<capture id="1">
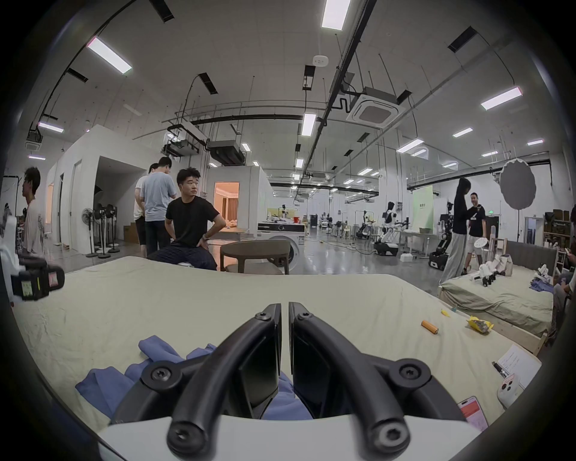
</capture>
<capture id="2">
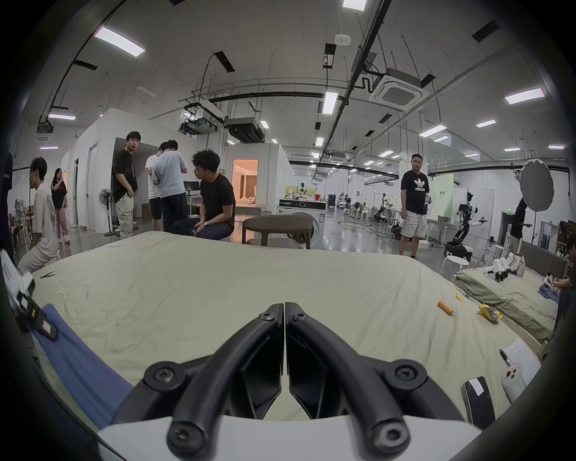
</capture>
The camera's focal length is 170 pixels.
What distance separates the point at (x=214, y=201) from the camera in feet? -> ~5.0 feet
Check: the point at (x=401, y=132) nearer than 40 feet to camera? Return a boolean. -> True
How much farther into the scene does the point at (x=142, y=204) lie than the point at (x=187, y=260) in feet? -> ~12.1 feet
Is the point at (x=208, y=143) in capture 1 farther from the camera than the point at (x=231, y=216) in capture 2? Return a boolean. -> True
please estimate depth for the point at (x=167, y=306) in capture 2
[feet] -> ~1.3 feet
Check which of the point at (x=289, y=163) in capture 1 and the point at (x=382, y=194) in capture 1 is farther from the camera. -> The point at (x=289, y=163) in capture 1
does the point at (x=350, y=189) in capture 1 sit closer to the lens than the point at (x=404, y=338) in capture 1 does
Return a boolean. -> False
